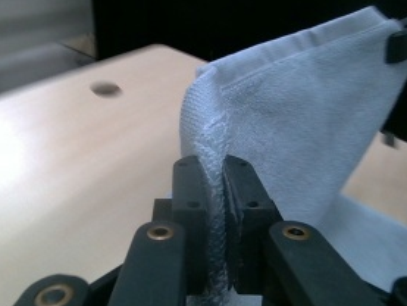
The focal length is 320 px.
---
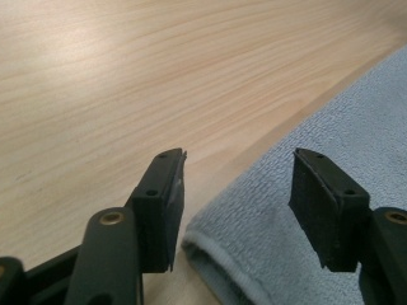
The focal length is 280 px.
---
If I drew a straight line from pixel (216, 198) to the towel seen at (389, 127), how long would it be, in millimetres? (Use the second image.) The distance from pixel (216, 198) to the towel seen at (389, 127) is 161 millimetres.
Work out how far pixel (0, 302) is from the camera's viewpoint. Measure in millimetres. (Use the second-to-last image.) Relative to the camera, pixel (0, 302) sits at a depth of 242 millimetres.
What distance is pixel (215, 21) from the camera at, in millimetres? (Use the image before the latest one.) From where the picture was taken, pixel (215, 21) is about 1282 millimetres away.
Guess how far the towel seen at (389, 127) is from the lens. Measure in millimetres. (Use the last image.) Seen from the camera, the towel seen at (389, 127) lies at a depth of 202 millimetres.
